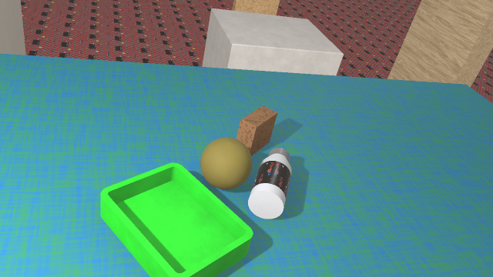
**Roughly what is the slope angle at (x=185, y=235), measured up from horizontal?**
0°

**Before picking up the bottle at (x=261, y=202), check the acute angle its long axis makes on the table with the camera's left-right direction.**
77°

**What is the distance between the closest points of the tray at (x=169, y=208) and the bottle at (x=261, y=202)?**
3.7 centimetres

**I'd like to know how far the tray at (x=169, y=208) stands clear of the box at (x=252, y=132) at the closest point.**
11.4 centimetres

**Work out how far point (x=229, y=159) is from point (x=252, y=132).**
9.4 centimetres

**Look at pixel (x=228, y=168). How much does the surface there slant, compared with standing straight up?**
27°

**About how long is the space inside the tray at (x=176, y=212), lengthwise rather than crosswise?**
13.1 centimetres

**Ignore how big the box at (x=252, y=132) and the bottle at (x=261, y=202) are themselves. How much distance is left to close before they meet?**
2.6 centimetres

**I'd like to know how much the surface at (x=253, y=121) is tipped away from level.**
1°

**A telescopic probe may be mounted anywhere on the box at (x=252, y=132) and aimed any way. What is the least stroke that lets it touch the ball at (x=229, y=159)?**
3.8 centimetres

